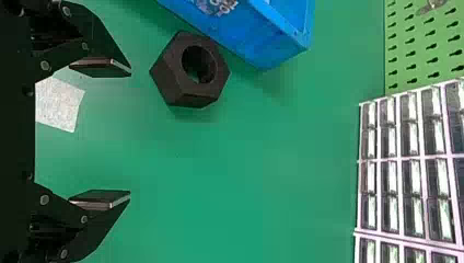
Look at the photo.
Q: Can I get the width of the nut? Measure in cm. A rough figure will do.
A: 8
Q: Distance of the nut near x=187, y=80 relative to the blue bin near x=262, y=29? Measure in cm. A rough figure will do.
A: 14
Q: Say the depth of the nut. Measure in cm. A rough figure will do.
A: 28
